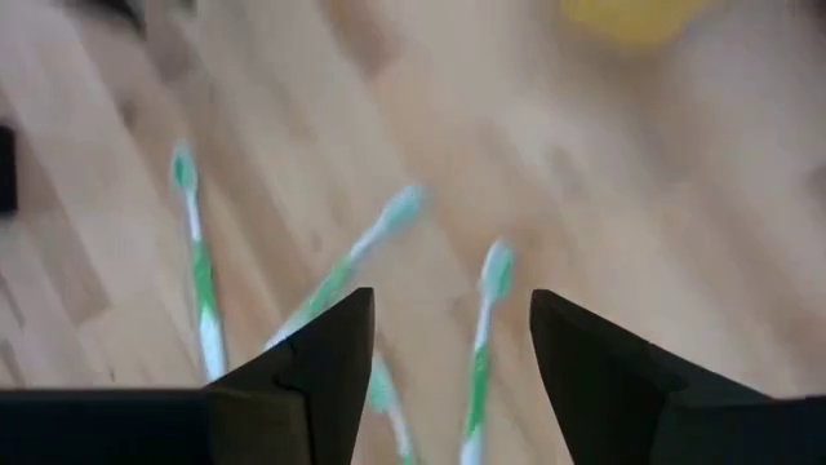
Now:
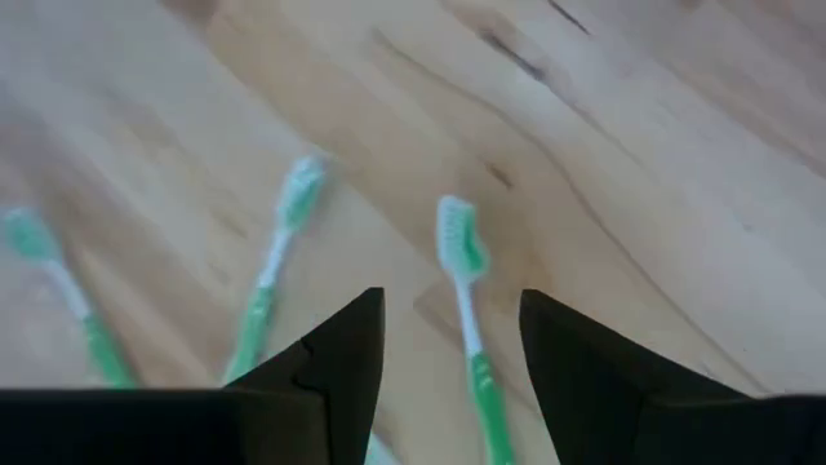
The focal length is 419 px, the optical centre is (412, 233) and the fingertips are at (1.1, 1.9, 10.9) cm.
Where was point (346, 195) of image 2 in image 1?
[426, 222]
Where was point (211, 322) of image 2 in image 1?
[295, 275]
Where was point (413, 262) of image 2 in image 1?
[456, 276]
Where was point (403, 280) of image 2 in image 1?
[445, 287]
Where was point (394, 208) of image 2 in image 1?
[457, 239]
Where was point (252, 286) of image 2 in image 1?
[336, 261]
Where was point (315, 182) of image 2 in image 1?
[411, 207]
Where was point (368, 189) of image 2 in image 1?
[444, 222]
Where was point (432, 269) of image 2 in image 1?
[467, 285]
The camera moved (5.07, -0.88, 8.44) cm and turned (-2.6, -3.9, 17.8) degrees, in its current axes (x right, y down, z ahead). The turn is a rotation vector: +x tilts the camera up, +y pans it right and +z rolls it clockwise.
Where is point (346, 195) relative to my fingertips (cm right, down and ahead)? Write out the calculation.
Match in image 1: (426, 222)
Lens distortion: small
With the camera's turn undone = (426, 222) rotated by (2.6, 3.9, -17.8) degrees = (447, 195)
Shift in x = 447 − 346 = 101 px
Pixels from centre = 447 − 412 = 35 px
Depth = (focal length × move right − pixels from centre × move ahead) ÷ shift = (419 × 5.07 − 35 × 8.44) ÷ 101 = (2124.33 − 295.4) ÷ 101 = 1828.93 ÷ 101 = 18.1 cm
Right of the camera = (x − centre x) × depth ÷ focal length = (346 − 412) × 18.1 ÷ 419 = -2.9 cm
Down from the camera = (y − centre y) × depth ÷ focal length = (195 − 233) × 18.1 ÷ 419 = -1.6 cm
Offset = (right, down, depth) − fingertips = (-2.9, -1.6, 18.1) − (1.1, 1.9, 10.9) = (-4.0, -3.5, 7.2) cm
Would the fingertips close on that exact spot? no
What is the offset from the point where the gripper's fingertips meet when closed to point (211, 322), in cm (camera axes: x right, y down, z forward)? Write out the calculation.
Match in image 1: (295, 275)
Lens distortion: small
With the camera's turn undone = (295, 275) rotated by (2.6, 3.9, -17.8) degrees = (340, 284)
Shift in x = 340 − 211 = 129 px
Pixels from centre = 340 − 412 = -72 px
Depth = (focal length × move right − pixels from centre × move ahead) ÷ shift = (419 × 5.07 − (-72) × 8.44) ÷ 129 = (2124.33 − (-607.68)) ÷ 129 = 2732.01 ÷ 129 = 21.2 cm
Right of the camera = (x − centre x) × depth ÷ focal length = (211 − 412) × 21.2 ÷ 419 = -10.2 cm
Down from the camera = (y − centre y) × depth ÷ focal length = (322 − 233) × 21.2 ÷ 419 = 4.5 cm
Offset = (right, down, depth) − fingertips = (-10.2, 4.5, 21.2) − (1.1, 1.9, 10.9) = (-11.3, 2.6, 10.3) cm
Would the fingertips close on that exact spot? no
